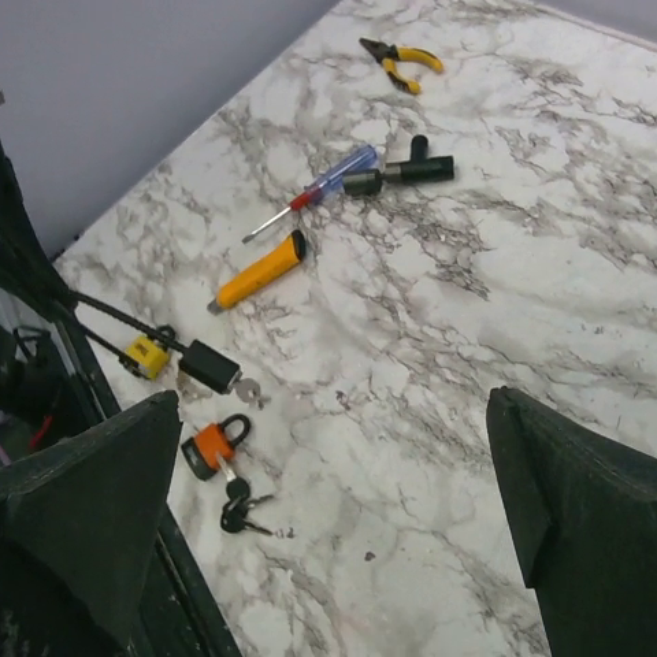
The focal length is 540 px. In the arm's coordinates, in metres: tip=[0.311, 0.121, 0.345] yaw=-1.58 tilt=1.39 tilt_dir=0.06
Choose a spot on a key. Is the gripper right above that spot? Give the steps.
Key: pixel (238, 492)
Spot straight below the gripper: (501, 547)
Error right in the image ~ -0.241 m
Error up in the image ~ 0.062 m
Image right, in the arm's axes = (cos(yaw), sin(yaw)) = (cos(-1.58), sin(-1.58)) = (-0.009, -1.000)
Image up, in the arm's axes = (-sin(yaw), cos(yaw)) = (1.000, -0.009)
Move = error right * image right + error up * image up = -0.241 * (-0.009, -1.000) + 0.062 * (1.000, -0.009) = (0.064, 0.240) m
Goal = tip + move = (0.311, 0.121) + (0.064, 0.240) = (0.375, 0.361) m
Distance to move = sqrt(0.064**2 + 0.240**2) = 0.248 m
Lined up (within 0.02 m)? 0.248 >= 0.02, so no
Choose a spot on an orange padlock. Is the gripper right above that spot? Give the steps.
Orange padlock: pixel (211, 441)
Spot straight below the gripper: (501, 547)
Error right in the image ~ -0.268 m
Error up in the image ~ 0.111 m
Image right, in the arm's axes = (cos(yaw), sin(yaw)) = (cos(-1.58), sin(-1.58)) = (-0.009, -1.000)
Image up, in the arm's axes = (-sin(yaw), cos(yaw)) = (1.000, -0.009)
Move = error right * image right + error up * image up = -0.268 * (-0.009, -1.000) + 0.111 * (1.000, -0.009) = (0.113, 0.267) m
Goal = tip + move = (0.311, 0.121) + (0.113, 0.267) = (0.424, 0.388) m
Distance to move = sqrt(0.113**2 + 0.267**2) = 0.290 m
Lined up (within 0.02 m)? 0.290 >= 0.02, so no
